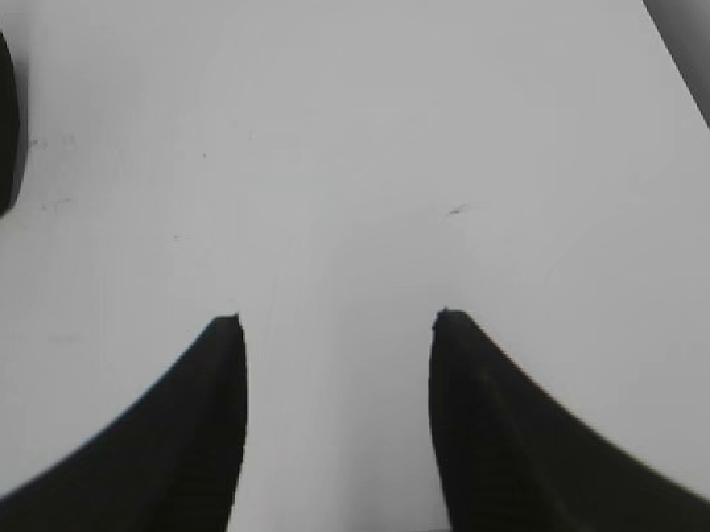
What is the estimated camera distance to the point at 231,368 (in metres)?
0.10

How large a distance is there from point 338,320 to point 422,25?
225 millimetres

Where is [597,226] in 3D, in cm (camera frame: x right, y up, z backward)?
(13.2, 2.2, -35.7)

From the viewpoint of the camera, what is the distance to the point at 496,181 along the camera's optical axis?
1.238 feet

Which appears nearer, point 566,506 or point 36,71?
point 566,506

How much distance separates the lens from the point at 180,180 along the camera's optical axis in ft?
1.31

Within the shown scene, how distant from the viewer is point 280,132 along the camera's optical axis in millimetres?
411

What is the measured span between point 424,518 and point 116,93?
12.99 inches

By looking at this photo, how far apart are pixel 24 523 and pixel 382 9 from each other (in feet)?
1.47

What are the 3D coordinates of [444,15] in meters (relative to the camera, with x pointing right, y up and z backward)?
(0.062, 0.175, -0.446)

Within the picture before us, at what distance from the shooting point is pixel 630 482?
71 mm

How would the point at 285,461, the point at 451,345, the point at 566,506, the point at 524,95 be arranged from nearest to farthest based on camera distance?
the point at 566,506 < the point at 451,345 < the point at 285,461 < the point at 524,95

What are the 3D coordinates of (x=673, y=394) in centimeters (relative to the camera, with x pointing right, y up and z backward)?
(15.0, -6.0, -31.2)

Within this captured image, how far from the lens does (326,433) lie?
0.32 meters

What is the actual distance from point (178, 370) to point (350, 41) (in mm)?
388

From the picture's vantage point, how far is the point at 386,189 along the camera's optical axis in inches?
15.09

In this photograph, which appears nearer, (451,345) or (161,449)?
(161,449)

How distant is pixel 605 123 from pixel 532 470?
0.36 m

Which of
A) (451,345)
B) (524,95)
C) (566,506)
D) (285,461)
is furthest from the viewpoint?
(524,95)

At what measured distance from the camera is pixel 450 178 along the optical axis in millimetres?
382

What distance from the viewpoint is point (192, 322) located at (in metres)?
0.35

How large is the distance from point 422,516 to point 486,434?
0.762 ft

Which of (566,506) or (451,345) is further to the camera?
(451,345)
